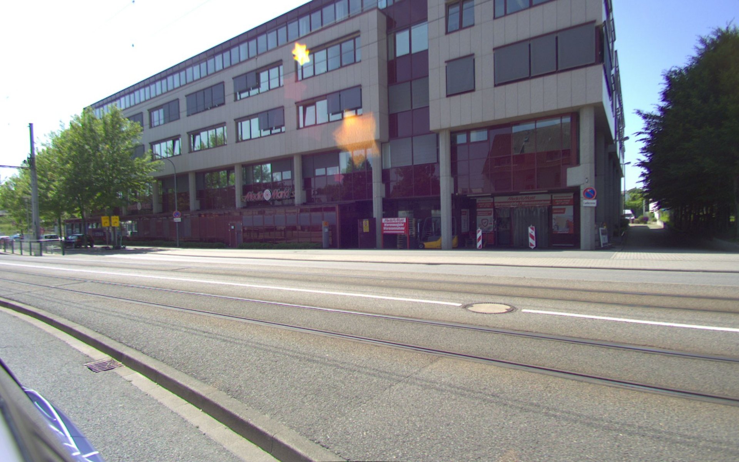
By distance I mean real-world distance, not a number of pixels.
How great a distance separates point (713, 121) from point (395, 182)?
52.5 feet

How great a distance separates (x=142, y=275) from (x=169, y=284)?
125 inches

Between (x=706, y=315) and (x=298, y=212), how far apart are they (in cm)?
2561

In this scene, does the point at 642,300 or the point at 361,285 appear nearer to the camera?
the point at 642,300

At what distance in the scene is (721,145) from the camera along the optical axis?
15.9 m

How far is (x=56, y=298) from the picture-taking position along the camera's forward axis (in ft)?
27.5

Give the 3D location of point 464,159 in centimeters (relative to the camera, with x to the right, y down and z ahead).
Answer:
(608, -413, 2315)

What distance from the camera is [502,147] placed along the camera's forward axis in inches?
861

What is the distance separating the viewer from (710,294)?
241 inches

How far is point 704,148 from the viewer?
53.2ft

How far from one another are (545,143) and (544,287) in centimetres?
2418

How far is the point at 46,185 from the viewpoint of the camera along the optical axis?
118 feet

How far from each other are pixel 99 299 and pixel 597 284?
9.99 meters

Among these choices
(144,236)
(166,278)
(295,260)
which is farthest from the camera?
(144,236)

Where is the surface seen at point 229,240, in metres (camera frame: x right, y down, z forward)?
(-11.56, 0.90, 33.17)

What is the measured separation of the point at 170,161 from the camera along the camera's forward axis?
4011 cm

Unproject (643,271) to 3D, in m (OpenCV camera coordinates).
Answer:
(7.38, 1.07, 10.14)

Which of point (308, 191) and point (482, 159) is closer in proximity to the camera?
point (482, 159)

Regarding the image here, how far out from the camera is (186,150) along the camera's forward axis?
3821 centimetres

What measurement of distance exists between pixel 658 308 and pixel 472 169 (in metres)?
18.4

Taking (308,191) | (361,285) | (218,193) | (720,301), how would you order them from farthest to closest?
(218,193), (308,191), (361,285), (720,301)

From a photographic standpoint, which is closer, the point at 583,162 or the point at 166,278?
the point at 166,278

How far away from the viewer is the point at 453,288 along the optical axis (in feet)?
25.0
